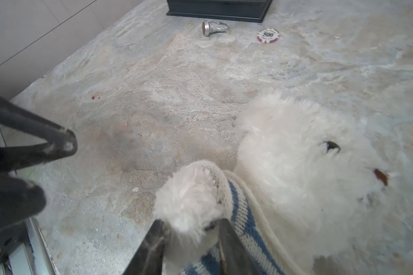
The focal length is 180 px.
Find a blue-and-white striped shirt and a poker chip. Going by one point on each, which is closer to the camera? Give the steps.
Blue-and-white striped shirt: pixel (242, 212), depth: about 10.4 cm
Poker chip: pixel (267, 35), depth: about 35.4 cm
Compare the depths: 10.4 < 35.4
Closer: blue-and-white striped shirt
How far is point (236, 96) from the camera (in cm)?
30.1
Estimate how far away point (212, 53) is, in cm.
36.5
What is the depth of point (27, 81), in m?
0.499
